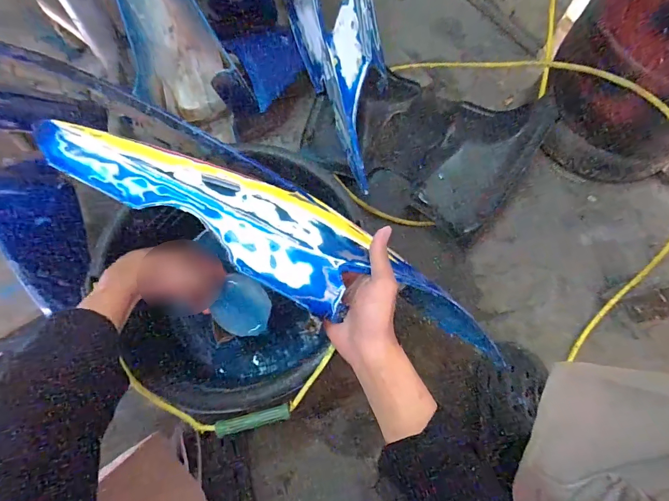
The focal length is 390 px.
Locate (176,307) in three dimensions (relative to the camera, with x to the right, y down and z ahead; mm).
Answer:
(-176, 64, 432)

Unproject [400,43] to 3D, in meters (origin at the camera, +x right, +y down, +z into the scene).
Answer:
(0.184, -0.579, 1.085)

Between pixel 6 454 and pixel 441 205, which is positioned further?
pixel 441 205

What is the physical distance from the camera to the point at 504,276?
703 mm

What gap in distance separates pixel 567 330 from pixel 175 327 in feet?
2.111

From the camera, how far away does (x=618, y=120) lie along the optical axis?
65.4cm

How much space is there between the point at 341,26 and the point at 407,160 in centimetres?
28.1

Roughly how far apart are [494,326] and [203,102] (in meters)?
0.696

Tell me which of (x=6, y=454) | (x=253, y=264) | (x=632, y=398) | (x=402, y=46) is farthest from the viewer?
(x=402, y=46)

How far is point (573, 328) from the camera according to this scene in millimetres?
685

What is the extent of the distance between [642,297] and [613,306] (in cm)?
5.1

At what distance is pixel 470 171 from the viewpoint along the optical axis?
2.291 ft

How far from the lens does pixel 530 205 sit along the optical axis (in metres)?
0.720

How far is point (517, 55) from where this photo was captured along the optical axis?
0.885 meters

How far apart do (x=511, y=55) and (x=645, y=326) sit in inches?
25.45

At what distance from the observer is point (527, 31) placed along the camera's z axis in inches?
34.09

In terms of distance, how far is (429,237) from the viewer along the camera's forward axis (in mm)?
729

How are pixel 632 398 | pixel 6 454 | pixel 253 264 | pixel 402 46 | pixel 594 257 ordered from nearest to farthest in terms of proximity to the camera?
pixel 6 454 < pixel 253 264 < pixel 632 398 < pixel 594 257 < pixel 402 46

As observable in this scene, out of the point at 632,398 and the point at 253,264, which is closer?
the point at 253,264

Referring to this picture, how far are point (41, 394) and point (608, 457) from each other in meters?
0.510

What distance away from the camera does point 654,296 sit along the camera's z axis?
24.27 inches

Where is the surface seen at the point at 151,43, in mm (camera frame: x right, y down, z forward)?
(-346, -392, 733)

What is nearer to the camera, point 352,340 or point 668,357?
point 352,340
